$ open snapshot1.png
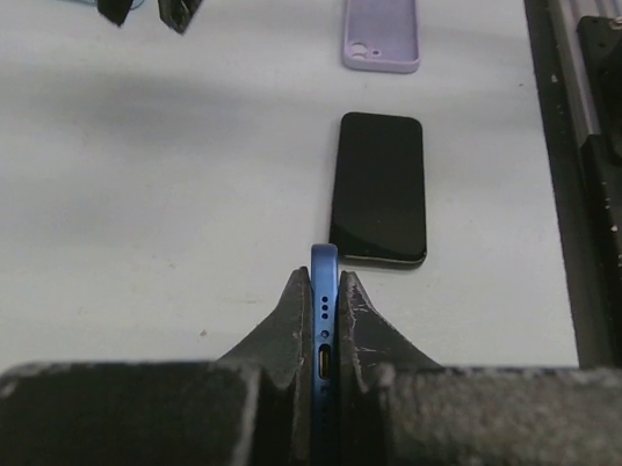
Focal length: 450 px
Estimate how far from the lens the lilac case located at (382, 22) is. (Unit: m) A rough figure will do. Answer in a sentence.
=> The lilac case located at (382, 22) is at a depth of 0.46 m.
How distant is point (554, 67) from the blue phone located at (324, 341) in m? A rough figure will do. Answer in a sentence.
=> Measured point to point, the blue phone located at (324, 341) and point (554, 67) are 0.46 m apart.
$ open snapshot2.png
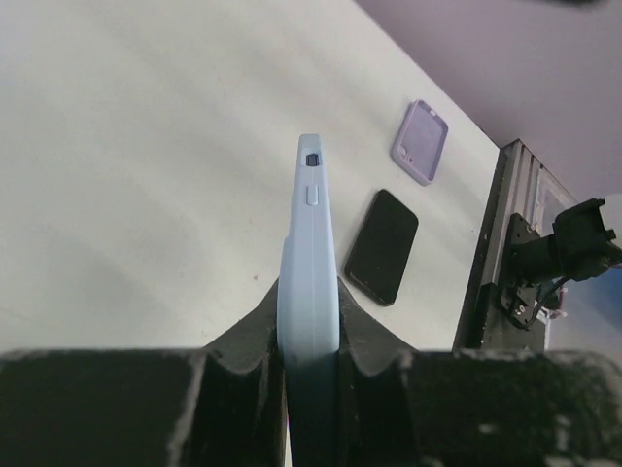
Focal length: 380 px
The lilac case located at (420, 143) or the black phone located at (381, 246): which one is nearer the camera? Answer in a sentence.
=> Comparing how far the lilac case located at (420, 143) and the black phone located at (381, 246) are from the camera, the nearer is the black phone.
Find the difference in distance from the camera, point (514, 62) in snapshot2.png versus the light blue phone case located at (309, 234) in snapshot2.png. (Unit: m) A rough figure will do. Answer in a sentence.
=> The camera's distance to point (514, 62) in snapshot2.png is greater than its distance to the light blue phone case located at (309, 234) in snapshot2.png by 0.57 m.
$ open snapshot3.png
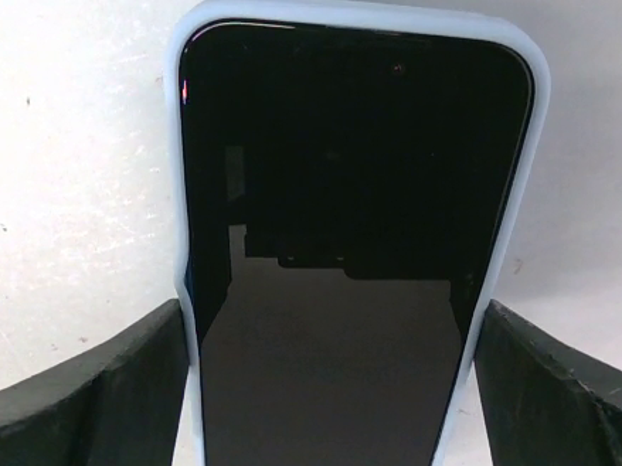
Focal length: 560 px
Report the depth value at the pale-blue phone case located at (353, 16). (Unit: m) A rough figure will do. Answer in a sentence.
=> The camera is separated from the pale-blue phone case located at (353, 16) by 0.10 m.
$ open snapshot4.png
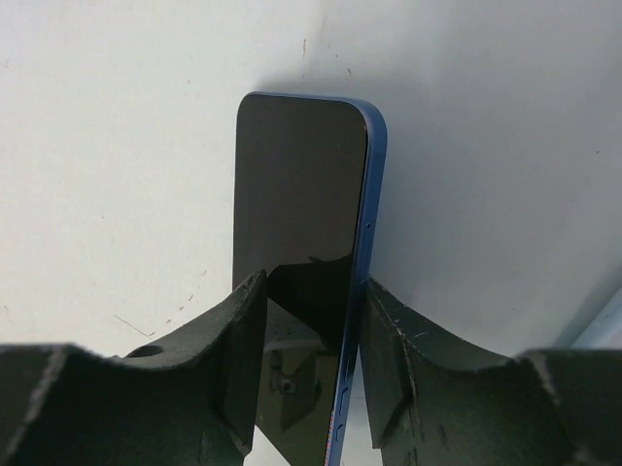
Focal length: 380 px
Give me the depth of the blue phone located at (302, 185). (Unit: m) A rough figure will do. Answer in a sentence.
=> The camera sees the blue phone located at (302, 185) at a depth of 0.13 m.
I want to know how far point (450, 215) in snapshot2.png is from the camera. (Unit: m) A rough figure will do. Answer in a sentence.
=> The depth at point (450, 215) in snapshot2.png is 0.55 m.
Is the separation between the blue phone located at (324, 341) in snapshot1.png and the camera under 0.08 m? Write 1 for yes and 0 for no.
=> 0
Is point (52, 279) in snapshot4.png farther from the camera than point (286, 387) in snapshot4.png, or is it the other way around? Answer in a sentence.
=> Of the pair point (52, 279) in snapshot4.png and point (286, 387) in snapshot4.png, the one farther out is point (52, 279) in snapshot4.png.
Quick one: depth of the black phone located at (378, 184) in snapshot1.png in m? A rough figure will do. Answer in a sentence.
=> Relative to the camera, the black phone located at (378, 184) in snapshot1.png sits at a depth of 0.35 m.
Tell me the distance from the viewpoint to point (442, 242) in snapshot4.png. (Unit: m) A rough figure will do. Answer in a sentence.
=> Seen from the camera, point (442, 242) in snapshot4.png lies at a depth of 0.13 m.
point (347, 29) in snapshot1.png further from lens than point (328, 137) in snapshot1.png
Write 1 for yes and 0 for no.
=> 1
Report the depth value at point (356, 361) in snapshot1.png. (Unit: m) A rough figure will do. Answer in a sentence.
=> The photo places point (356, 361) in snapshot1.png at a depth of 0.09 m.
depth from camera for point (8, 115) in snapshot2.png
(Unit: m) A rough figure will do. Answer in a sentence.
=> From where the picture was taken, point (8, 115) in snapshot2.png is about 0.30 m away.
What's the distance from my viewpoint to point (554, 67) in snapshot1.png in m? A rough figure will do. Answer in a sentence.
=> The distance between the lens and point (554, 67) in snapshot1.png is 0.45 m.
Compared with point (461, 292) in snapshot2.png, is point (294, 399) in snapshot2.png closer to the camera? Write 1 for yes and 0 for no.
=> 1
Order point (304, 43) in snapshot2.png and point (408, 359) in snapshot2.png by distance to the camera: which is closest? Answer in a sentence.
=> Comparing point (304, 43) in snapshot2.png with point (408, 359) in snapshot2.png, the nearer to the camera is point (408, 359) in snapshot2.png.
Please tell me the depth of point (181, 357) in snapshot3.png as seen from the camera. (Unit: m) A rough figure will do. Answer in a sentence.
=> Measured from the camera, point (181, 357) in snapshot3.png is 0.13 m away.
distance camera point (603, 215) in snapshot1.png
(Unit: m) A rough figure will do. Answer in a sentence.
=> The camera's distance to point (603, 215) in snapshot1.png comes out to 0.34 m.
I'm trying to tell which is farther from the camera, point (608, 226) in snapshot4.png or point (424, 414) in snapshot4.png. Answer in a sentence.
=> Between point (608, 226) in snapshot4.png and point (424, 414) in snapshot4.png, the more distant from the lens is point (608, 226) in snapshot4.png.
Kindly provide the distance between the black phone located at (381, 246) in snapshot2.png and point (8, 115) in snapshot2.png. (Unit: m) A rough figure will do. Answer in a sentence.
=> Measured point to point, the black phone located at (381, 246) in snapshot2.png and point (8, 115) in snapshot2.png are 0.37 m apart.
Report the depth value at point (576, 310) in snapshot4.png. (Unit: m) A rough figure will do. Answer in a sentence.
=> Point (576, 310) in snapshot4.png sits 0.12 m from the camera.
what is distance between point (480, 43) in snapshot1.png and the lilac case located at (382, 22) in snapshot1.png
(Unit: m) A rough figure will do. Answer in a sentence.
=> Measured in 3D, the distance from point (480, 43) in snapshot1.png to the lilac case located at (382, 22) in snapshot1.png is 0.10 m.
